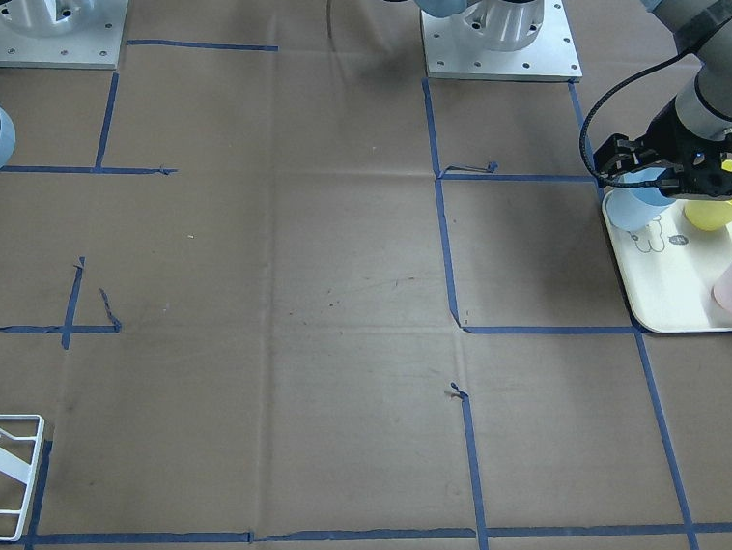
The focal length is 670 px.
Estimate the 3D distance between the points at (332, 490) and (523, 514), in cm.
21.7
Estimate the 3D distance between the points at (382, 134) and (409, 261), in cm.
21.8
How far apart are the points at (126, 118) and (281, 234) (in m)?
0.31
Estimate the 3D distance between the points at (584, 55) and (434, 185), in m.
0.38
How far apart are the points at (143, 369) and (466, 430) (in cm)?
39.8
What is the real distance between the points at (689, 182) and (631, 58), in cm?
47.4
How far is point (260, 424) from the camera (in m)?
0.80
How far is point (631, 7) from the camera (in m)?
1.18
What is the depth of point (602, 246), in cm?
93.9
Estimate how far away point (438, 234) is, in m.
0.93
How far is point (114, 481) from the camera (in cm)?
75.7
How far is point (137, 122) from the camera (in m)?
1.00
